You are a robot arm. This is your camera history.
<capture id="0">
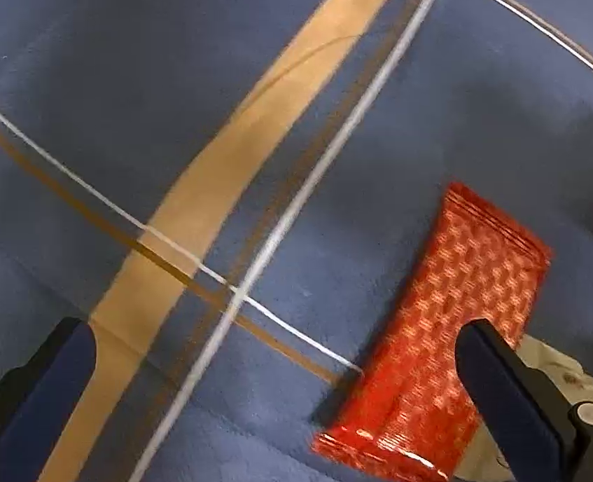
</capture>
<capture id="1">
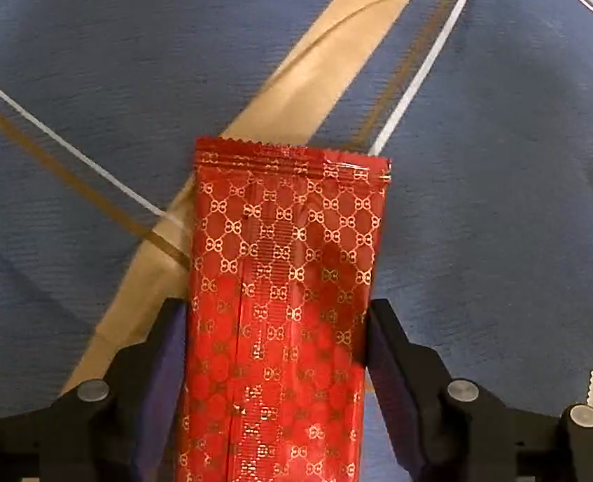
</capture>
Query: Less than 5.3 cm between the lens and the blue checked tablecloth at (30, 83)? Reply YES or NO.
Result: NO
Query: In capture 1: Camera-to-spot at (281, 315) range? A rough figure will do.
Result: 12 cm
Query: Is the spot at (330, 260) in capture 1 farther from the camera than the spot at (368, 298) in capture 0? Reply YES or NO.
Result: NO
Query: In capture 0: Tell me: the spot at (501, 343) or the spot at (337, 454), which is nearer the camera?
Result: The spot at (501, 343)
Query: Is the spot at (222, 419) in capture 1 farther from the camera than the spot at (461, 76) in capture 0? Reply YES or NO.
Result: NO
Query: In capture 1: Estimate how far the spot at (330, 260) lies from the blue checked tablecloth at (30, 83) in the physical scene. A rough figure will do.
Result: 12 cm
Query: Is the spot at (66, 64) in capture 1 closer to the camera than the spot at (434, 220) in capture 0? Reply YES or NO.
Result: YES
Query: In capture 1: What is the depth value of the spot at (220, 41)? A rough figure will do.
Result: 14 cm
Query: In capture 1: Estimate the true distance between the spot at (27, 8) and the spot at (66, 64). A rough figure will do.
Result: 4 cm
